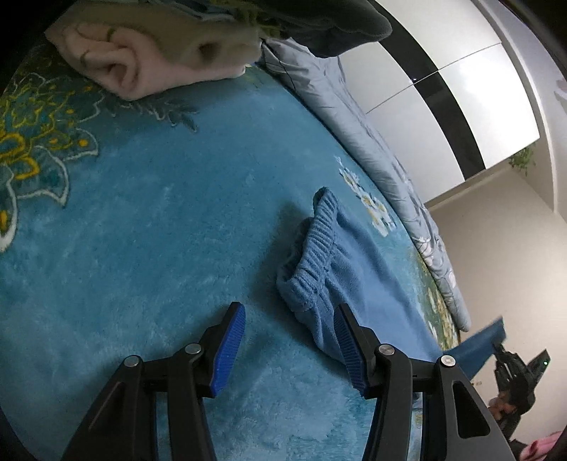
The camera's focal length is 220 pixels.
How much more depth does the rolled grey-blue quilt at (367, 147) have than the point at (246, 301)? Answer: 35.8 centimeters
From the camera's point of view, is the point at (436, 275) more than 38 centimeters away? (Y/N) Answer: Y
Need depth of the teal flowered blanket at (149, 220) from the camera. Answer: 10.2 centimeters
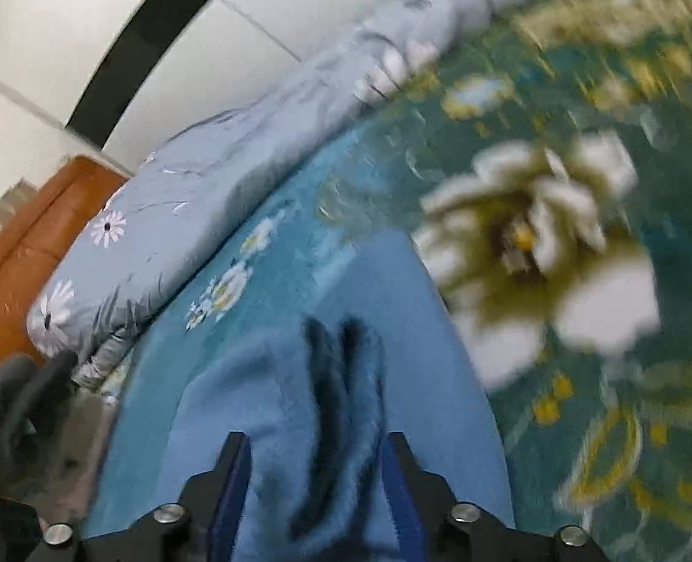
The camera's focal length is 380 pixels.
How much more depth does the point at (253, 218) have than the point at (442, 353)? Answer: 42.0 centimeters
From the camera's point of view, is the point at (480, 56) more than 10 centimeters away? (Y/N) Answer: Y
Need depth of the waistband at (340, 390) from the camera. Answer: 13.8 centimeters
